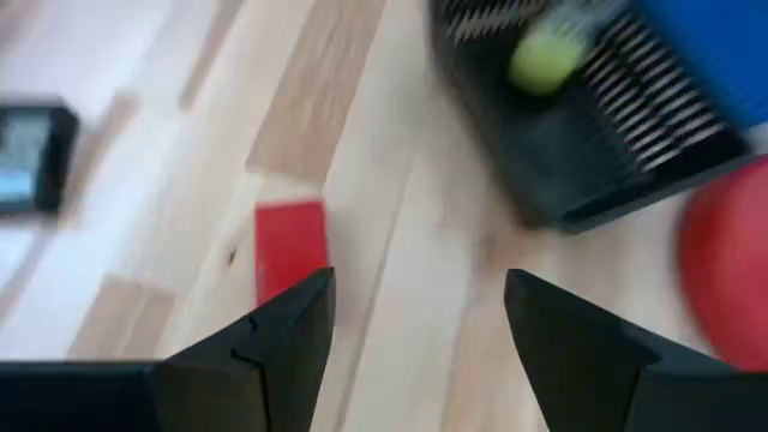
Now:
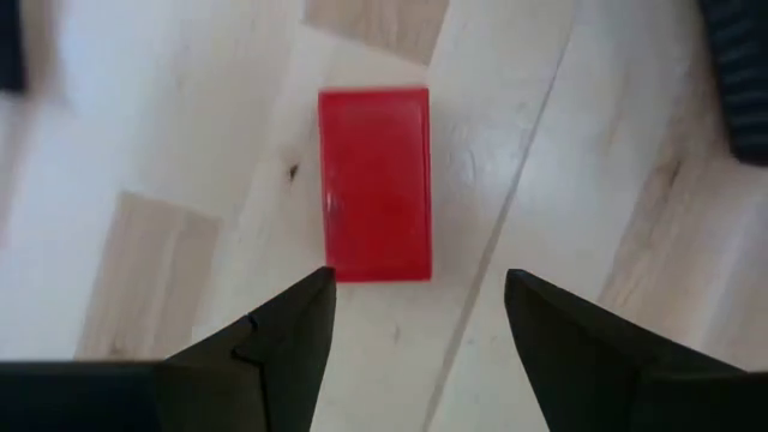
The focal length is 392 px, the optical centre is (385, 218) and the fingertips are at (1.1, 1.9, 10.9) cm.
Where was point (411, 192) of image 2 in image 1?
[316, 262]
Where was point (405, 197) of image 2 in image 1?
[312, 265]
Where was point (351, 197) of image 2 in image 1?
[275, 266]
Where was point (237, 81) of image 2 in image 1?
[199, 201]
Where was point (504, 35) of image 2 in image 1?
[370, 168]
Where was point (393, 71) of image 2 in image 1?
[301, 192]
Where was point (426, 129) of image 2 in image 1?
[323, 226]
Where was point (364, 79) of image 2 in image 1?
[283, 197]
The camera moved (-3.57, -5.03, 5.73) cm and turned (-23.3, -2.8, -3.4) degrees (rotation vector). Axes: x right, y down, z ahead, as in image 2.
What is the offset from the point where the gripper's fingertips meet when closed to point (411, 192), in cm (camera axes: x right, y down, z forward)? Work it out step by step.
In image 1: (316, 262)
Lens distortion: small
With the camera's turn undone = (316, 262) rotated by (23.3, 2.8, 3.4) degrees = (336, 95)
Shift in y = 95 − 192 = -97 px
Pixels from centre = 95 − 218 = -123 px
Depth = (focal length × move down − pixels from centre × move ahead) ÷ shift = (392 × (-5.03) − (-123) × 5.73) ÷ (-97) = (-1971.76 − (-704.79)) ÷ (-97) = -1266.97 ÷ (-97) = 13.1 cm
Right of the camera = (x − centre x) × depth ÷ focal length = (411 − 385) × 13.1 ÷ 392 = 0.9 cm
Down from the camera = (y − centre y) × depth ÷ focal length = (192 − 218) × 13.1 ÷ 392 = -0.9 cm
Offset = (right, down, depth) − fingertips = (0.9, -0.9, 13.1) − (1.1, 1.9, 10.9) = (-0.2, -2.8, 2.2) cm
Between the fingers? no
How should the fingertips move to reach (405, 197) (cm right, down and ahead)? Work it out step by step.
In image 1: (312, 265)
Lens distortion: small
With the camera's turn undone = (312, 265) rotated by (23.3, 2.8, 3.4) degrees = (332, 98)
Shift in y = 98 − 197 = -99 px
Pixels from centre = 98 − 218 = -120 px
Depth = (focal length × move down − pixels from centre × move ahead) ÷ shift = (392 × (-5.03) − (-120) × 5.73) ÷ (-99) = (-1971.76 − (-687.6)) ÷ (-99) = -1284.16 ÷ (-99) = 13.0 cm
Right of the camera = (x − centre x) × depth ÷ focal length = (405 − 385) × 13.0 ÷ 392 = 0.7 cm
Down from the camera = (y − centre y) × depth ÷ focal length = (197 − 218) × 13.0 ÷ 392 = -0.7 cm
Offset = (right, down, depth) − fingertips = (0.7, -0.7, 13.0) − (1.1, 1.9, 10.9) = (-0.4, -2.6, 2.1) cm
Between the fingers? no
